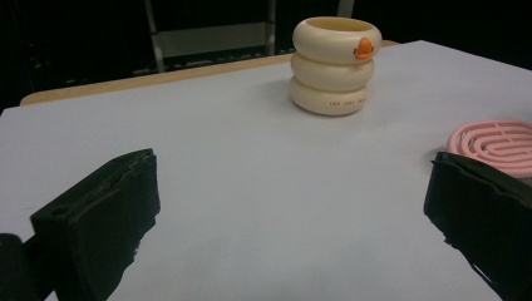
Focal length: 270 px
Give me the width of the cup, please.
Approx. 9.6 cm
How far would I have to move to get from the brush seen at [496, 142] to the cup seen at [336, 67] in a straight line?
Approx. 16.7 cm
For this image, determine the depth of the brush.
Approx. 24.9 cm
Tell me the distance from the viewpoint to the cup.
Approx. 30.1 cm
